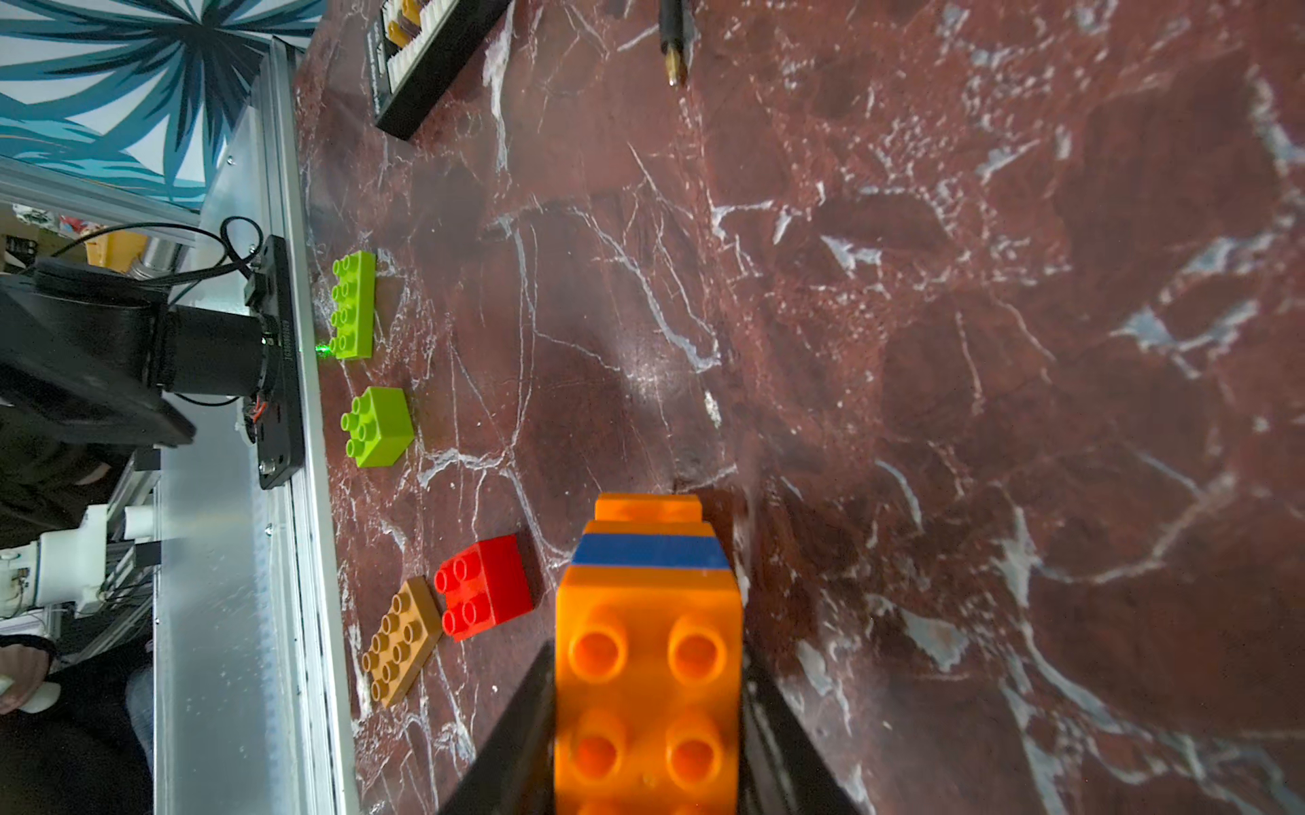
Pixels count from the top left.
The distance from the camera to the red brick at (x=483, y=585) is 18.6 cm.
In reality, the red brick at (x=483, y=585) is 3.8 cm wide.
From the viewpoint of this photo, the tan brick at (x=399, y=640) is 24.0 cm away.
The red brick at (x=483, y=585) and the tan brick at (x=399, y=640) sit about 9.5 cm from each other.
